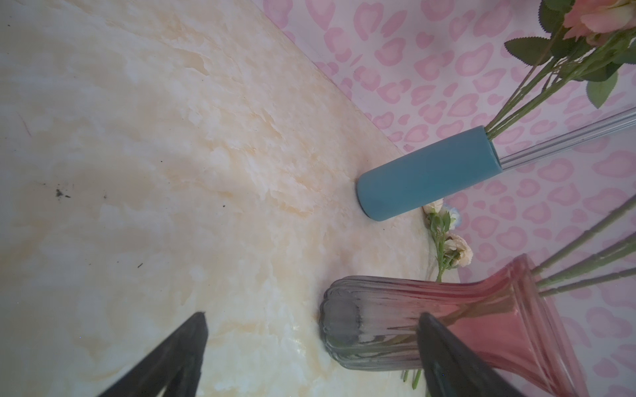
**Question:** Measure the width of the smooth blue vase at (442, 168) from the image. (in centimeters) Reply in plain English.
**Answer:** Side to side, the width of the smooth blue vase at (442, 168) is about 8.3 cm.

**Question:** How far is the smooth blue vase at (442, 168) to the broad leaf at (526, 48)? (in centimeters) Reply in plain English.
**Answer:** The distance of the smooth blue vase at (442, 168) from the broad leaf at (526, 48) is about 17.9 cm.

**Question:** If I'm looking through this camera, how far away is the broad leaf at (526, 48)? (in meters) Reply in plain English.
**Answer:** The broad leaf at (526, 48) sits 0.302 m from the camera.

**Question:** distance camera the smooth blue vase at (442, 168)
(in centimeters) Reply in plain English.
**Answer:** The estimated depth of the smooth blue vase at (442, 168) from the camera is 33.8 cm.

